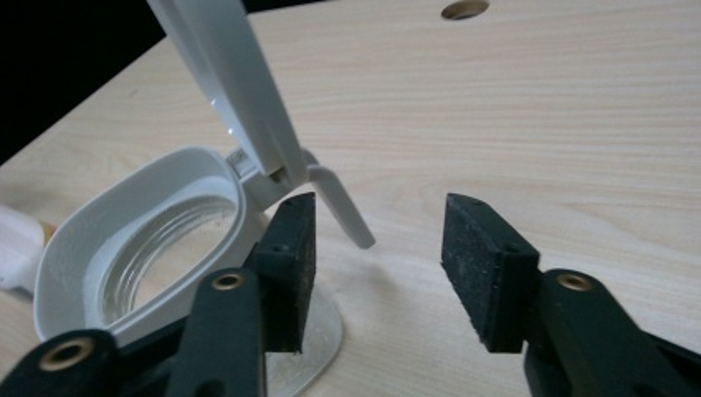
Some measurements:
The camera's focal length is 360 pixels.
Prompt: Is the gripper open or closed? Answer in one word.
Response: Open

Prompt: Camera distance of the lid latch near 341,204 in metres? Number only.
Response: 0.168

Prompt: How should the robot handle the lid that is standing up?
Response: Push it down gently, without forcing the hinge.

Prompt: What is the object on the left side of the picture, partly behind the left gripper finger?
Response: It is a white plastic container with a round opening and a raised flip-up lid.

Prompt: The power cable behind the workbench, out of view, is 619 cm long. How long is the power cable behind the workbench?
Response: 619 cm

